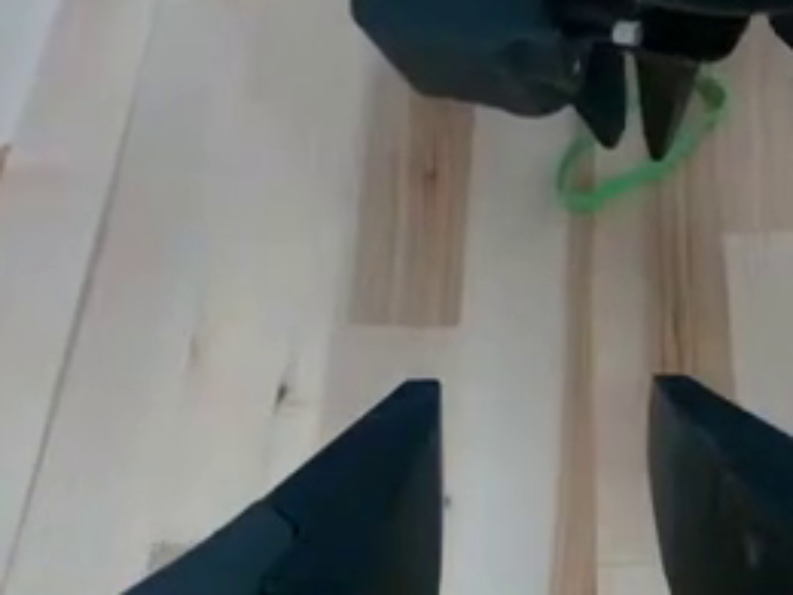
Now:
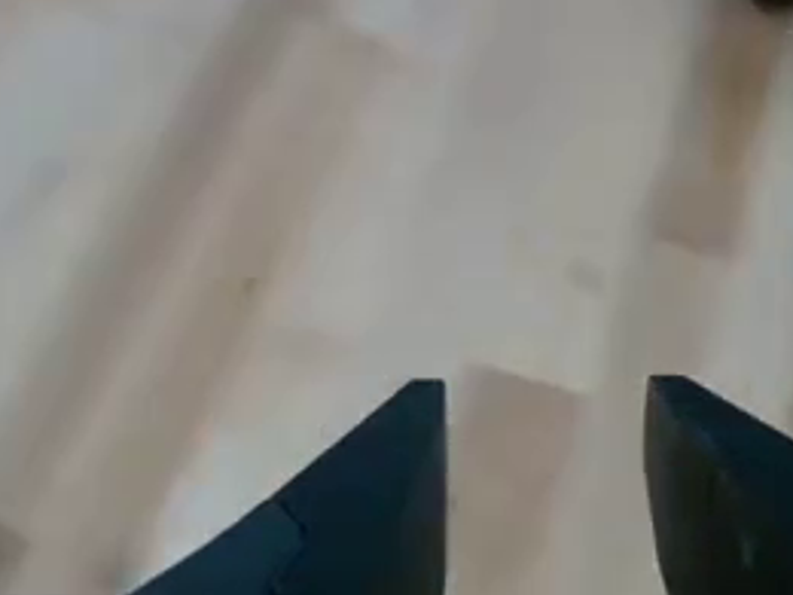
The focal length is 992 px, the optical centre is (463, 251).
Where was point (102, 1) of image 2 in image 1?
out of view
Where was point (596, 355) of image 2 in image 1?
hidden
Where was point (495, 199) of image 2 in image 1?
[158, 321]
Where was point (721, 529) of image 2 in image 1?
on the gripper
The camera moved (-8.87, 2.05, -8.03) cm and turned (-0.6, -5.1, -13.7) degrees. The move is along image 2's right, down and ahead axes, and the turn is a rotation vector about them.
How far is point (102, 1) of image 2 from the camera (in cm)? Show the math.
Match in image 1: out of view, so can't triangulate
Estimated depth ≈ 48.3 cm
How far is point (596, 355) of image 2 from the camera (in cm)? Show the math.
Match in image 1: hidden, so can't triangulate
Estimated depth ≈ 38.4 cm
